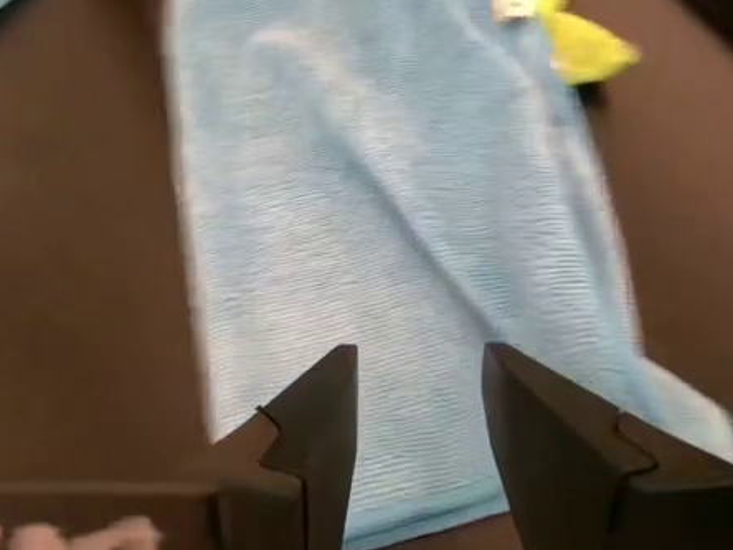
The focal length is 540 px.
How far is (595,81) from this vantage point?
0.940ft

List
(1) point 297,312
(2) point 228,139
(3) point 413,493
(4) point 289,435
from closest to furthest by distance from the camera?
1. (4) point 289,435
2. (3) point 413,493
3. (1) point 297,312
4. (2) point 228,139

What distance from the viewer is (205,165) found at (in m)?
0.25

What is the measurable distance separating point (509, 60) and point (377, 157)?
0.07 m

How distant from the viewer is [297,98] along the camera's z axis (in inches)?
10.49

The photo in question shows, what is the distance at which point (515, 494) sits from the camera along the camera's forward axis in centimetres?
8.8

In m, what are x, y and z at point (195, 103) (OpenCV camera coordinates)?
(-0.086, -0.087, 0.269)

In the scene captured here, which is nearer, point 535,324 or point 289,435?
point 289,435

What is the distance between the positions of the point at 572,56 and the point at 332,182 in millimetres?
142

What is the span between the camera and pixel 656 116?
0.896 ft

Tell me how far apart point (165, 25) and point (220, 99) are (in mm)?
72

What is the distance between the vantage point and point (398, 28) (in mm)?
267

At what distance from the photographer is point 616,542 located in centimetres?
5.9

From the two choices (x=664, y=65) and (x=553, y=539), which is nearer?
(x=553, y=539)

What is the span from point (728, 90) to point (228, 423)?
302 millimetres

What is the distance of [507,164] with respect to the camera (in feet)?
0.76

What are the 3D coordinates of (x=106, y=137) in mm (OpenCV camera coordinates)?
(-131, -69, 268)

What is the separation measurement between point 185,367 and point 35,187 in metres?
0.13

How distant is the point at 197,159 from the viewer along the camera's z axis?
0.25m

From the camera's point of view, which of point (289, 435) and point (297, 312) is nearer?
point (289, 435)

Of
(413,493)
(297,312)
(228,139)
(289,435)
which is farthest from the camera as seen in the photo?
(228,139)

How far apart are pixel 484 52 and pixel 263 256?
136 millimetres

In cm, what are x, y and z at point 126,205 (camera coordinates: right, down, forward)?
(-11.1, -3.2, 24.6)
